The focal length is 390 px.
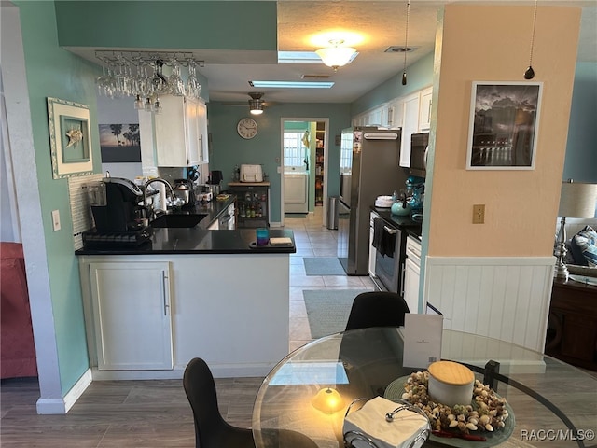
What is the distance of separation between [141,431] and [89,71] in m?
2.34

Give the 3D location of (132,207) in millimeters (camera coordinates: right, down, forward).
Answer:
(-1151, -114, 2713)

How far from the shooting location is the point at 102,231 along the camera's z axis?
2.60 m

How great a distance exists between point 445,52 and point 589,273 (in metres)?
2.09

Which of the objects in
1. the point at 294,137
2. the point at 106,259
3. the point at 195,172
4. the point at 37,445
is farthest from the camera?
the point at 294,137

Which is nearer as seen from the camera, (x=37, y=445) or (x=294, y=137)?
(x=37, y=445)

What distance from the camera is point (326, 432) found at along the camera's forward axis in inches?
55.5

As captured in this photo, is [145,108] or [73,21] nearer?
[73,21]

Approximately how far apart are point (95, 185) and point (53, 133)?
0.47 metres

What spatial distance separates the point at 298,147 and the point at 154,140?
624 cm

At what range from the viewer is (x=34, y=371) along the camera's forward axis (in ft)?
8.72

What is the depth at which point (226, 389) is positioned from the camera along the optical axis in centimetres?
261

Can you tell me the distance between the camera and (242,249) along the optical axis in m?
2.60

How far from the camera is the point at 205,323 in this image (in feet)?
8.80

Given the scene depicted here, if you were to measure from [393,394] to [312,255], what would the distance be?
4.44m

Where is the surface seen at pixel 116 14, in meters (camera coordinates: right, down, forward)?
(-1.09, -1.25, 2.34)

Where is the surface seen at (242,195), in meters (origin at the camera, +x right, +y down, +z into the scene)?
(-1.10, -0.57, 7.76)

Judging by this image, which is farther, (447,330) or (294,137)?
(294,137)

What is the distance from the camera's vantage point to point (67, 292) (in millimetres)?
2420

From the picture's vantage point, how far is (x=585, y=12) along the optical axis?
96.1 inches

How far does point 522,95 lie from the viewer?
7.98ft

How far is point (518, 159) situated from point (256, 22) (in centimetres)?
186

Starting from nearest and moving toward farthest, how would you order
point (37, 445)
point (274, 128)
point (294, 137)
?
point (37, 445) < point (274, 128) < point (294, 137)
